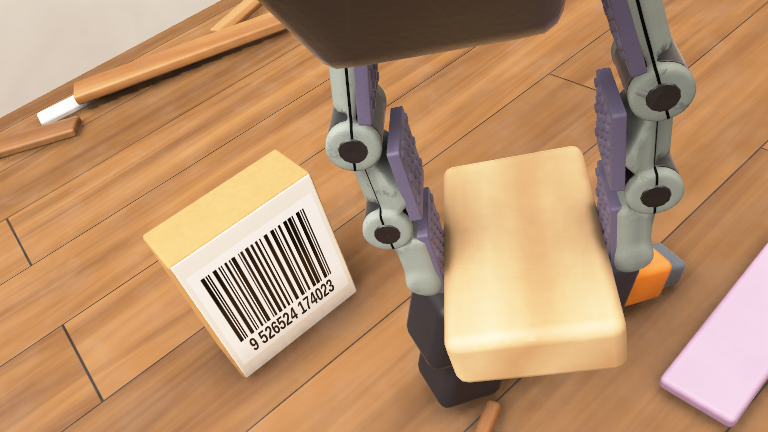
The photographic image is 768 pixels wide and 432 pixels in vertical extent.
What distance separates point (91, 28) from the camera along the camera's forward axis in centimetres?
194.7

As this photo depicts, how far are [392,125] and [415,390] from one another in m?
0.336

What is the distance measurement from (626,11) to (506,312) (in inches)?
3.38

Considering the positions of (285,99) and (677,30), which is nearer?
(677,30)

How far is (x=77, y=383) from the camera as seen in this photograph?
1.820 ft

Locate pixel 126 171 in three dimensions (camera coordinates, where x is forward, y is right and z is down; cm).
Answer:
(78.6, -31.9, -5.5)

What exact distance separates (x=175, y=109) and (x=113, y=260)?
28.2 centimetres

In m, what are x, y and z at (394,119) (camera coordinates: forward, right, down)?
(0.177, 0.003, -0.027)

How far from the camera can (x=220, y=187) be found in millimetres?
474

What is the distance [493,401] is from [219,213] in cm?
23.4

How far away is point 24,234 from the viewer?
738 millimetres

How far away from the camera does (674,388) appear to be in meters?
0.418

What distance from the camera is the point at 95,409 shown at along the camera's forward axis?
0.530m

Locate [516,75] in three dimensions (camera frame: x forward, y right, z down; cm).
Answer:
(74.0, 15.5, -16.4)

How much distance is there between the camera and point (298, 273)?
1.640ft

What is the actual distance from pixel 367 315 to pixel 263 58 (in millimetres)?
522

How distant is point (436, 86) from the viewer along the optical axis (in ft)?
2.501

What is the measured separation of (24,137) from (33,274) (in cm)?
29.7

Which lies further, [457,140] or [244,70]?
[244,70]

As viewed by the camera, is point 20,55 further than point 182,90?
Yes

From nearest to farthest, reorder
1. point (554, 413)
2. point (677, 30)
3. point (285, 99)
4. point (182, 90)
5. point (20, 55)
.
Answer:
point (554, 413)
point (677, 30)
point (285, 99)
point (182, 90)
point (20, 55)

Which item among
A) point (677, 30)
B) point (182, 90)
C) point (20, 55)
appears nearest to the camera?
point (677, 30)

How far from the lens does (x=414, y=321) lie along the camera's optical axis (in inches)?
16.25
